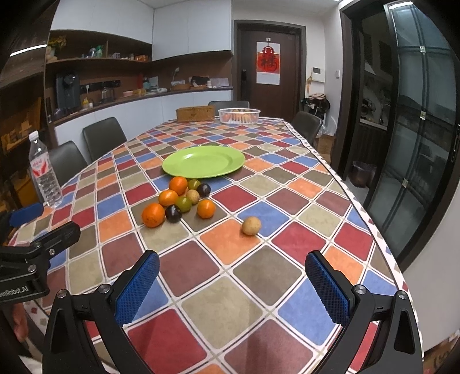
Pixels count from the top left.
To avoid crossing, the arm entering from the image's right edge should take which object, the orange @ 154,212 or the small round tan fruit @ 251,226? The small round tan fruit
To grab the small round tan fruit @ 251,226 from the side while staying clear of the orange @ 154,212, approach from its left or right side, camera's view? Right
